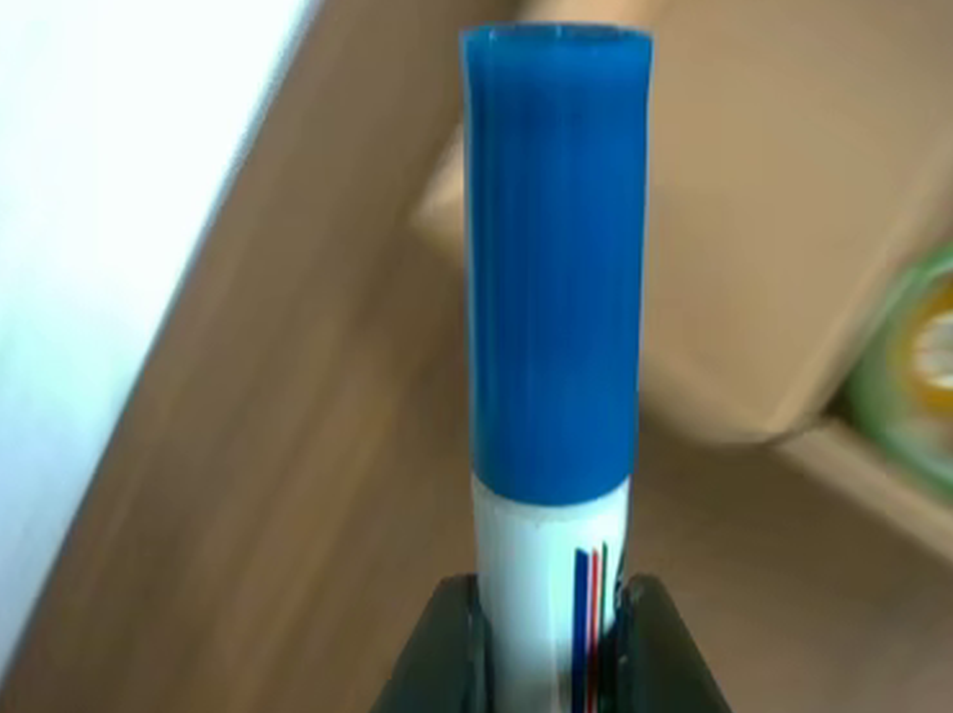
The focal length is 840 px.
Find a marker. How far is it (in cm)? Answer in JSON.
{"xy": [552, 73], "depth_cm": 6.3}
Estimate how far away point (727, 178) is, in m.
0.354
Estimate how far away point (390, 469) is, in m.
0.403
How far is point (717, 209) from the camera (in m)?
0.355
